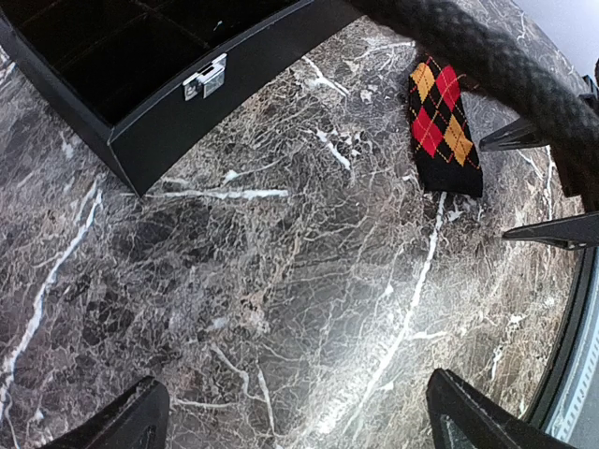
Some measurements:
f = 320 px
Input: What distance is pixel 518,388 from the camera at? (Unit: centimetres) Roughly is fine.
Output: 23 cm
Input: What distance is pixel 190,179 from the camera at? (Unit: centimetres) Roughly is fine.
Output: 21 cm
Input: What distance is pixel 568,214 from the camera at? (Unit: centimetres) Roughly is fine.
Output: 31 cm
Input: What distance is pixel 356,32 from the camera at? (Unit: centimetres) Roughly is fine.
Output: 29 cm
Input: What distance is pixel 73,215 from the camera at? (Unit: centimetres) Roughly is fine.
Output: 18 cm
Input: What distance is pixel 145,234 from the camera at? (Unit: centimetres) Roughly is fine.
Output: 19 cm
